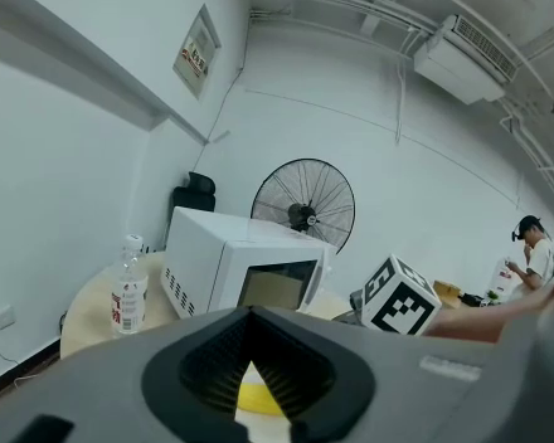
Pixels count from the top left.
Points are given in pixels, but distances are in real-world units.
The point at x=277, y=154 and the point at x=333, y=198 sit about 72 centimetres from each other.
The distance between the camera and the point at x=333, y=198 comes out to 132 centimetres.
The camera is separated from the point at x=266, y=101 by 167 centimetres.
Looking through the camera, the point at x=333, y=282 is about 187 centimetres away.
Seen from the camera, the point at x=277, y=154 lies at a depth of 172 centimetres.
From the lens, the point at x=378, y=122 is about 174 centimetres away.
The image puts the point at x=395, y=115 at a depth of 174 centimetres.
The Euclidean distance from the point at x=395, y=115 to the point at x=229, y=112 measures 173 centimetres.
